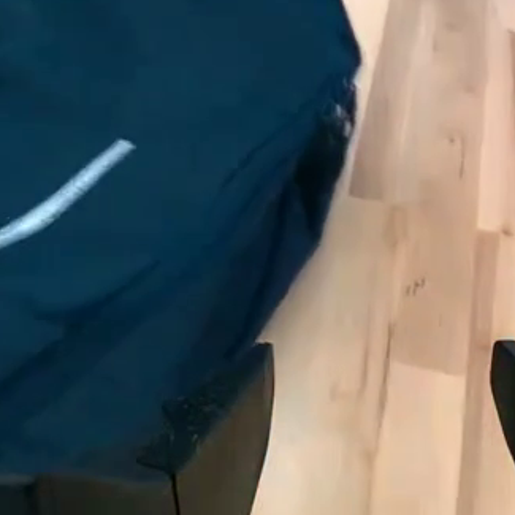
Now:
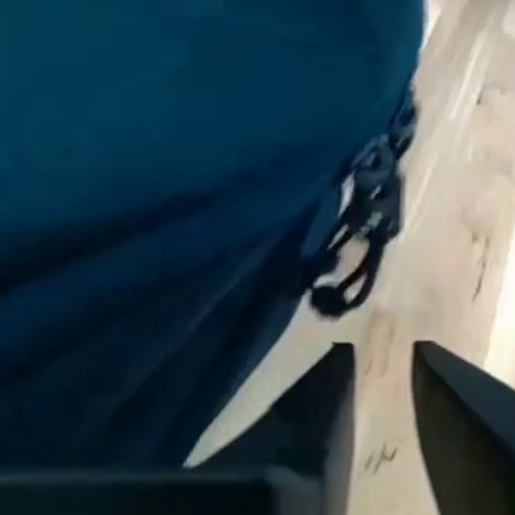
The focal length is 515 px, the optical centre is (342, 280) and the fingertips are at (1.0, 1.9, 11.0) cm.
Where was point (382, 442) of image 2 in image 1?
[415, 278]
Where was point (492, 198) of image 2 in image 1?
[460, 111]
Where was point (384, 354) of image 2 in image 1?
[404, 229]
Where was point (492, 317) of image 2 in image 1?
[476, 186]
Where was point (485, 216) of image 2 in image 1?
[458, 124]
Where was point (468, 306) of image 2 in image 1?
[457, 183]
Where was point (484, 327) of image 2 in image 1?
[472, 194]
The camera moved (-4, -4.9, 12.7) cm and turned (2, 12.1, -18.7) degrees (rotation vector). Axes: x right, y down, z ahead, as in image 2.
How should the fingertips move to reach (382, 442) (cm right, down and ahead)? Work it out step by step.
Same point in image 1: (415, 278)
Lens distortion: small
Without the rotation = (415, 278) rotated by (-2, -12.1, 18.7) degrees = (302, 301)
Shift in y = 301 - 442 = -141 px
Pixels from centre = 301 - 280 = 21 px
Depth = (focal length · move down - pixels from centre · move ahead) / shift = (515 · (-4.9) - 21 · 12.7) / (-141) = (-2523.5 - 266.7) / (-141) = -2790.2 / (-141) = 19.8 cm
Right of the camera = (x - centre x) · depth / focal length = (382 - 342) · 19.8 / 515 = 1.5 cm
Down from the camera = (y - centre y) · depth / focal length = (442 - 280) · 19.8 / 515 = 6.2 cm
Offset = (right, down, depth) - fingertips = (1.5, 6.2, 19.8) - (1.0, 1.9, 11.0) = (0.5, 4.3, 8.8) cm
Would closing now pinch that exact spot? no
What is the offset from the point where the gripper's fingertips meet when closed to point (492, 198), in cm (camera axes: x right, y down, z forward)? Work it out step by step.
Same point in image 1: (460, 111)
Lens distortion: small
Without the rotation = (460, 111) rotated by (-2, -12.1, 18.7) degrees = (393, 163)
Shift in x = 393 - 492 = -99 px
Pixels from centre = 393 - 342 = 51 px
Depth = (focal length · move right - pixels from centre · move ahead) / shift = (515 · (-4) - 51 · 12.7) / (-99) = (-2060 - 647.7) / (-99) = -2707.7 / (-99) = 27.4 cm
Right of the camera = (x - centre x) · depth / focal length = (492 - 342) · 27.4 / 515 = 8.0 cm
Down from the camera = (y - centre y) · depth / focal length = (198 - 280) · 27.4 / 515 = -4.4 cm
Offset = (right, down, depth) - fingertips = (8.0, -4.4, 27.4) - (1.0, 1.9, 11.0) = (7.0, -6.3, 16.4) cm
Would closing now pinch that exact spot? no
